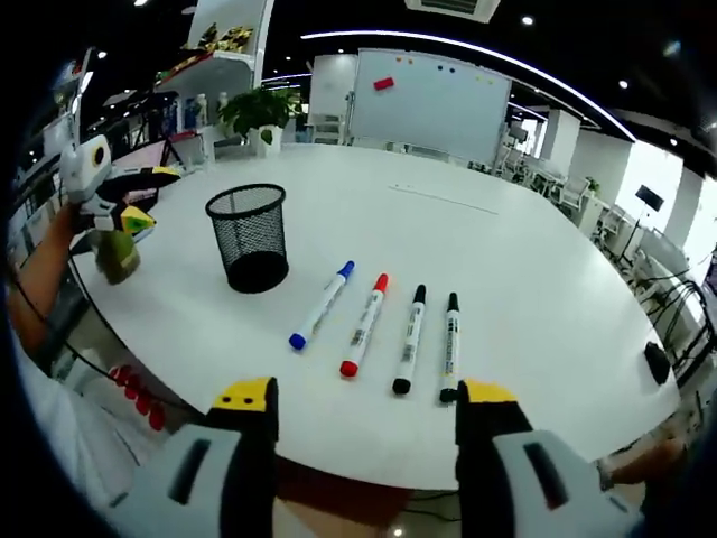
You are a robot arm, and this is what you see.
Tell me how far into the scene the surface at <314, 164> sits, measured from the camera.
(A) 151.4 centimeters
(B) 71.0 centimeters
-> B
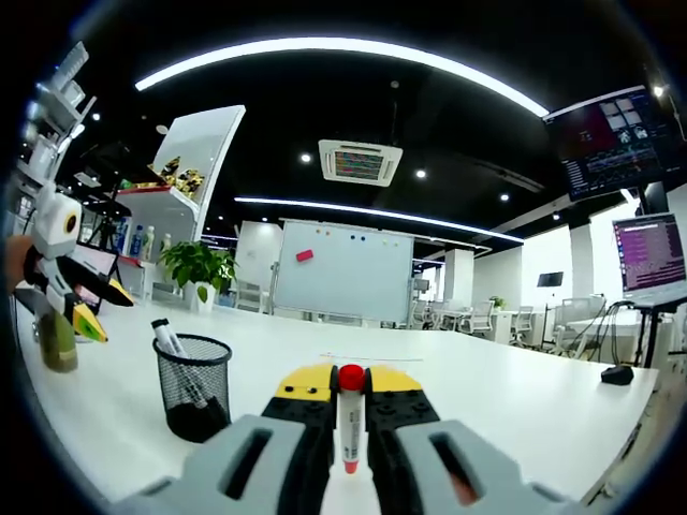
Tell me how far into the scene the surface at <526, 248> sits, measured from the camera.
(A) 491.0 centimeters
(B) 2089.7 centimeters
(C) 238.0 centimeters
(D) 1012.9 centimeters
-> A
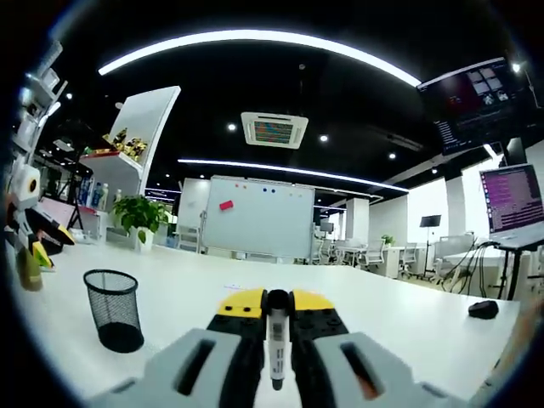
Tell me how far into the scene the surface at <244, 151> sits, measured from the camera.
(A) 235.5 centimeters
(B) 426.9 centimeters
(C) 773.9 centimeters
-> B
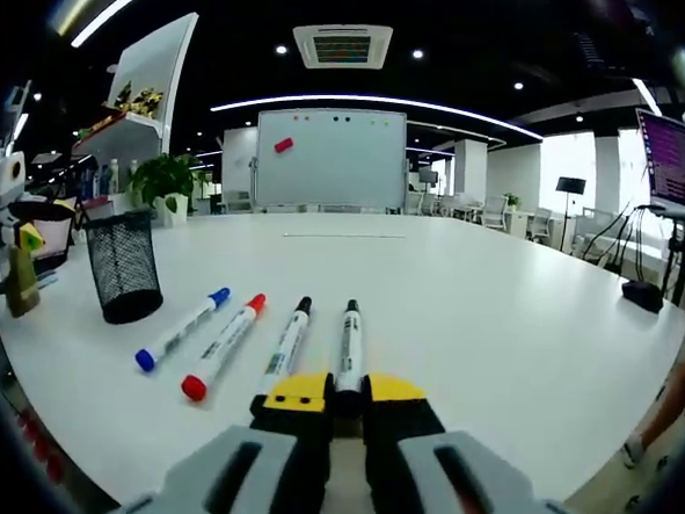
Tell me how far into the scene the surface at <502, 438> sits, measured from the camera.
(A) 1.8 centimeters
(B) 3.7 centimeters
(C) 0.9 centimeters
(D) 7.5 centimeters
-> D
